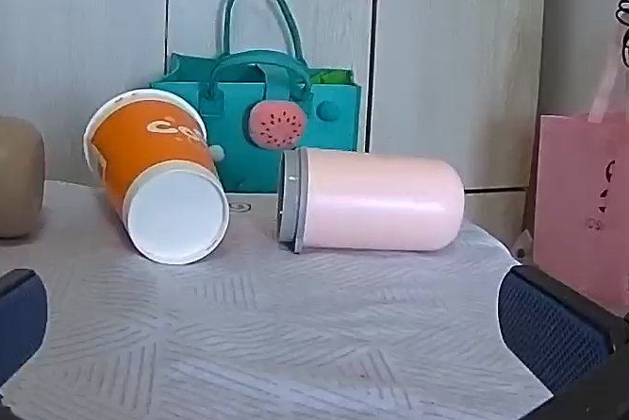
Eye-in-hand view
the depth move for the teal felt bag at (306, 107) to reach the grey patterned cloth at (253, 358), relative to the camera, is closer
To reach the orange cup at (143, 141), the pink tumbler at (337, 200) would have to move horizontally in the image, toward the left.
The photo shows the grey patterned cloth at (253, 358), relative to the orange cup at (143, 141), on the right.
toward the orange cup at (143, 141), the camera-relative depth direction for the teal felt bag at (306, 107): closer
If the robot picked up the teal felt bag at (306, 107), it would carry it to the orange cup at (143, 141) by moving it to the left in the frame.
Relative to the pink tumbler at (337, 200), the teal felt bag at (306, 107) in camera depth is farther.
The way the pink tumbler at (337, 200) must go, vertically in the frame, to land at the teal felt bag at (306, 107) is up.
